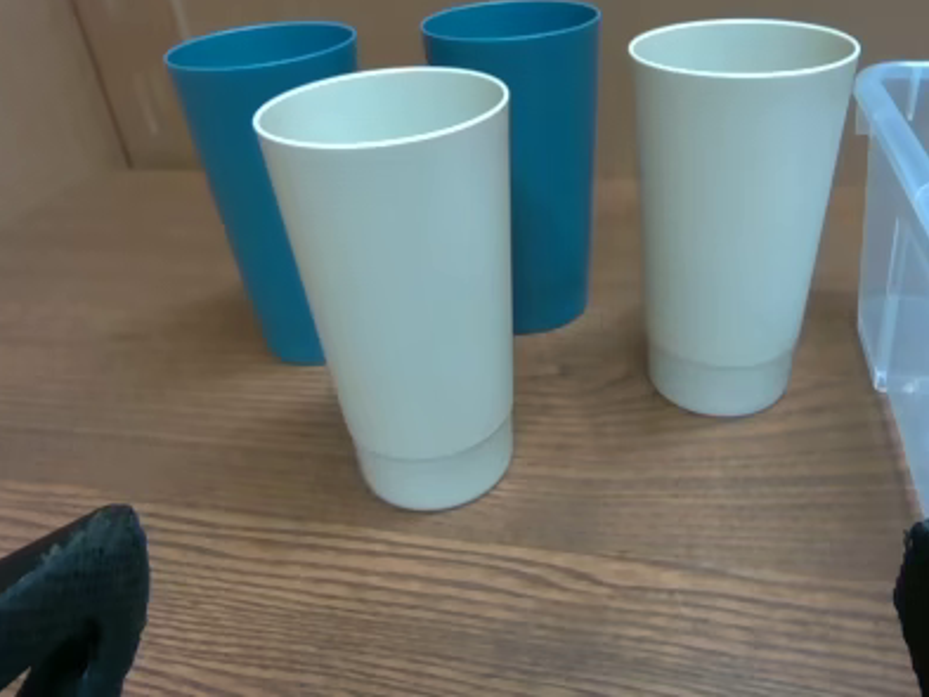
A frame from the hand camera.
[INFO] approach-axis distance from the jaw tips to the blue cup at (514, 50): 28.6 cm.
[INFO] TCP correction for the blue cup at (514, 50): 0.7 cm to the left; 1.0 cm up.
